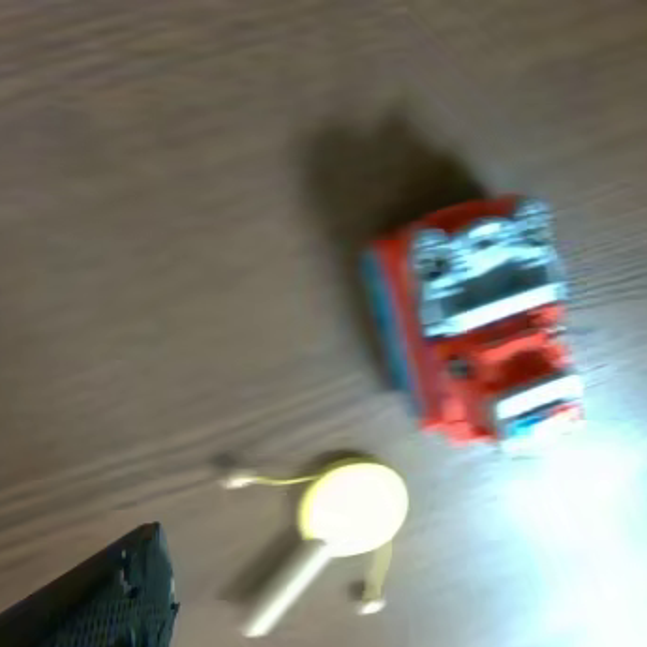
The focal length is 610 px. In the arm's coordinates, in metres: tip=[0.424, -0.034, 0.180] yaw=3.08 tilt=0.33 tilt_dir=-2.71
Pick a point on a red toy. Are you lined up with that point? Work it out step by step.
Red toy: pixel (464, 272)
Where the gripper would land: (282, 303)
Error right in the image: about 0.062 m
Error up in the image: about 0.020 m
Image right, in the arm's axes = (cos(yaw), sin(yaw)) = (cos(3.08), sin(3.08)) = (-0.998, 0.062)
Image up, in the arm's axes = (-sin(yaw), cos(yaw)) = (-0.062, -0.998)
Move = error right * image right + error up * image up = 0.062 * (-0.998, 0.062) + 0.020 * (-0.062, -0.998) = (-0.063, -0.016) m
Goal = tip + move = (0.424, -0.034) + (-0.063, -0.016) = (0.361, -0.050) m
Distance to move = sqrt((-0.063)^2 + (-0.016)^2) = 0.065 m
Lined up (within 0.02 m)? 0.065 >= 0.02, so no
